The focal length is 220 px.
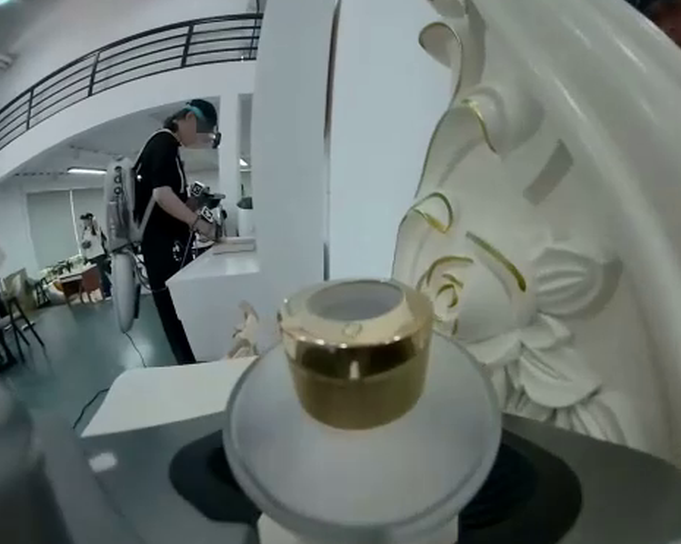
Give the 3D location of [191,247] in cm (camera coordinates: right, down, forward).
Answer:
(-78.5, -14.4, 109.1)

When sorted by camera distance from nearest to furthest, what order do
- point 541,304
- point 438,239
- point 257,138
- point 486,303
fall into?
point 541,304 → point 486,303 → point 438,239 → point 257,138

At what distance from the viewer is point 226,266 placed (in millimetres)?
935

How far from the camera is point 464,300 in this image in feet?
0.297

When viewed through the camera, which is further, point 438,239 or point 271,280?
point 271,280

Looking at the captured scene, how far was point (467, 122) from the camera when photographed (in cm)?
8.2

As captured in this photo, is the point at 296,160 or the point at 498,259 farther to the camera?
the point at 296,160

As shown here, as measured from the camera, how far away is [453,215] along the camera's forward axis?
0.338 ft

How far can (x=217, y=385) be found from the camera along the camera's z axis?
28.7 cm

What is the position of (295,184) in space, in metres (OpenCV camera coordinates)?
(-0.167, -0.317, 0.800)

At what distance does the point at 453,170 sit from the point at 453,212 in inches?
0.86

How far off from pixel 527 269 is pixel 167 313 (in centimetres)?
137.8

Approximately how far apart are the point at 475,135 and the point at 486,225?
4.1cm

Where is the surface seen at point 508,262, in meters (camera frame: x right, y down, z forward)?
(0.064, -0.006, 0.071)

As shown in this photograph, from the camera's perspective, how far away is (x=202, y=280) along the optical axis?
0.829 meters

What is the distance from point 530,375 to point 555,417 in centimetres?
2.2

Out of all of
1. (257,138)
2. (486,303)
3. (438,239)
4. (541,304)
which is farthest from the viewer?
(257,138)

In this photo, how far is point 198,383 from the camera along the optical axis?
288 millimetres

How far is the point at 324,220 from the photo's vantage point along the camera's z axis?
85.2cm

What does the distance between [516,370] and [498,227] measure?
6.0cm

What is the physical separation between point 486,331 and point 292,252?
82.7 centimetres

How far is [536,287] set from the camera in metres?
0.060
